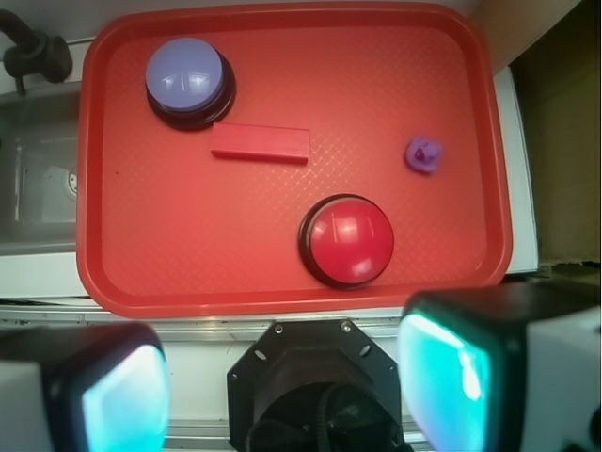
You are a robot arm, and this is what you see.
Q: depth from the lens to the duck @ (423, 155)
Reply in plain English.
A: That's 29.2 cm.
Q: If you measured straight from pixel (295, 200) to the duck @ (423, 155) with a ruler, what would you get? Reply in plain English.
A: Roughly 12.9 cm in a straight line.
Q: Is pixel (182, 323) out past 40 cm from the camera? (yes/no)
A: no
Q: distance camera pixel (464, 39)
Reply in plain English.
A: Depth: 30.5 cm.
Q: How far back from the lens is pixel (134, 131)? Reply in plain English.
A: Its depth is about 29.7 cm.
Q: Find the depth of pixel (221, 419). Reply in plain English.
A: It's 28.7 cm away.
